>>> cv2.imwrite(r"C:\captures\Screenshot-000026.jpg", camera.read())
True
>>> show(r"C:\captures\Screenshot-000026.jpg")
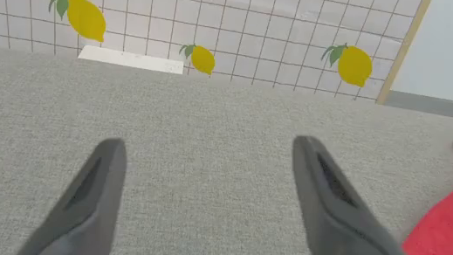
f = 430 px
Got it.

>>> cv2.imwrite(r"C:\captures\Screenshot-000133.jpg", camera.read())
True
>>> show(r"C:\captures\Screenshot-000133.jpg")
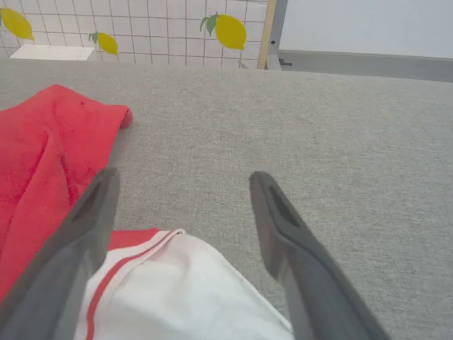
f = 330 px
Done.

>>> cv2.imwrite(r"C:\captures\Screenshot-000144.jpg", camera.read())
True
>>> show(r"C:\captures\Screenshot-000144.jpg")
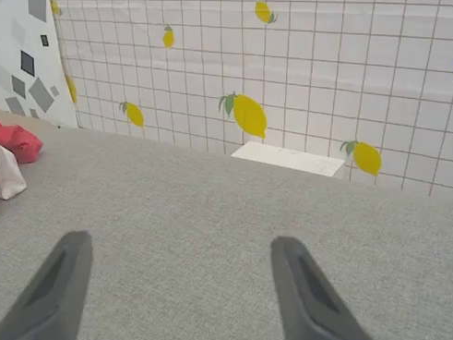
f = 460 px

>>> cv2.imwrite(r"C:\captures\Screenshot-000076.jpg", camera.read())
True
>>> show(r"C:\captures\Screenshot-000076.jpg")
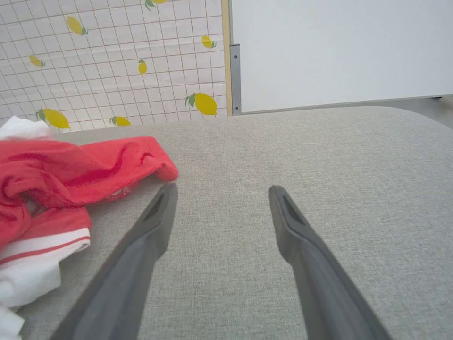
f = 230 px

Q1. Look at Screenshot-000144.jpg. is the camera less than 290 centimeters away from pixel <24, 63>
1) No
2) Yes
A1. 2

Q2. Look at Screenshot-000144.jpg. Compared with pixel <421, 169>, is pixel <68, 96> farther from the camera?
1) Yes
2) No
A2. 1

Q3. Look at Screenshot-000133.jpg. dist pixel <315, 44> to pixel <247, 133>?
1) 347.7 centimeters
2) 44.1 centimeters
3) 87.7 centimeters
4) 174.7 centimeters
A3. 3

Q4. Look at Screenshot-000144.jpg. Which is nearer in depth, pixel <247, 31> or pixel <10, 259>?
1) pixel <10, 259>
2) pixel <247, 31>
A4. 1

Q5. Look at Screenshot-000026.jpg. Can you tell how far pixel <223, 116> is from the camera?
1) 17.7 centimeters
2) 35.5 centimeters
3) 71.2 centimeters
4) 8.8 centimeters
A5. 2

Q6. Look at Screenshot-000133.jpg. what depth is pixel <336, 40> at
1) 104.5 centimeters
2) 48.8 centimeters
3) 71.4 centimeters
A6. 1

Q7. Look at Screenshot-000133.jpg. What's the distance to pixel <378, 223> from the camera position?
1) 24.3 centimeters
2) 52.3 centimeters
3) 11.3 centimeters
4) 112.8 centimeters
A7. 1

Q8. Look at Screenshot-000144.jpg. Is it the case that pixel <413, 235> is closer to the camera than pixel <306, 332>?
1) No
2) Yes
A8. 1

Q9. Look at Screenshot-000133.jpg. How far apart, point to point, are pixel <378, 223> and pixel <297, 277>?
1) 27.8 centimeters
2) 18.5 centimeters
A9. 2

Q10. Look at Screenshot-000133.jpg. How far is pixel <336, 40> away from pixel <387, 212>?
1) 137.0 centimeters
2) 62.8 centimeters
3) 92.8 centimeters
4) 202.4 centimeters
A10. 3

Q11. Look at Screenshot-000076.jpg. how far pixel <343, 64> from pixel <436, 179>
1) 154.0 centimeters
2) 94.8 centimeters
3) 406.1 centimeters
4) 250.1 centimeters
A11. 2

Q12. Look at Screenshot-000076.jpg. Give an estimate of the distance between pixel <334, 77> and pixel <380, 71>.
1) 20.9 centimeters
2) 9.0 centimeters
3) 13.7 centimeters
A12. 1

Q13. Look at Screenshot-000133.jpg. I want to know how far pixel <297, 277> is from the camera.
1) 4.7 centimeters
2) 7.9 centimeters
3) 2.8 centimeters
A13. 2

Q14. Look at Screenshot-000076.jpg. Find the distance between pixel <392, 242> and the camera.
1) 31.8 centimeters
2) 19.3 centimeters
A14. 2

